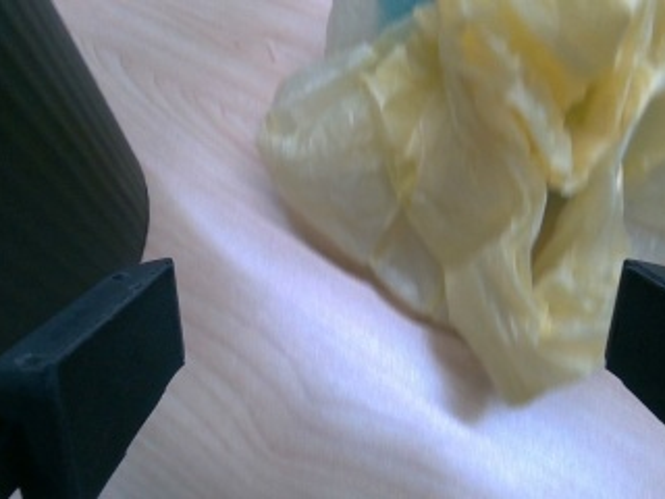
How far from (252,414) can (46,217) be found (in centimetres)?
11.0

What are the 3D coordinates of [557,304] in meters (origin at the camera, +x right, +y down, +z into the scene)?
(0.092, 0.022, 0.179)

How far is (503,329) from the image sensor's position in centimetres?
17.3

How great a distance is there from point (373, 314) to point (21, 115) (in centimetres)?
15.3

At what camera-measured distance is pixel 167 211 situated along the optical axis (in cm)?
24.1

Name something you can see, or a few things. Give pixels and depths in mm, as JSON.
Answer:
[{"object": "crumpled yellow bag", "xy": [495, 177], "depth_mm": 163}]

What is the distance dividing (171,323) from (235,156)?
0.184 m

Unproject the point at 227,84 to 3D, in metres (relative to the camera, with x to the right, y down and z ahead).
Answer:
(-0.064, -0.102, 0.280)

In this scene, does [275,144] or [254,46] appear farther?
[254,46]

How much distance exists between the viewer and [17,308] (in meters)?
0.163

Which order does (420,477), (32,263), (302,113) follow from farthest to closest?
1. (302,113)
2. (420,477)
3. (32,263)

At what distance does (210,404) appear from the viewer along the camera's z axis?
0.198 meters

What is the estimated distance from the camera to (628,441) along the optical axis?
0.186 m

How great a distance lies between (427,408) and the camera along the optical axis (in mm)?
194

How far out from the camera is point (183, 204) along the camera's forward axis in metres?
0.243

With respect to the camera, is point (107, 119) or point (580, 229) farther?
point (107, 119)

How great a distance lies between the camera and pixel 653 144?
185 millimetres

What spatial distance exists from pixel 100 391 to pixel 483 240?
0.473 ft
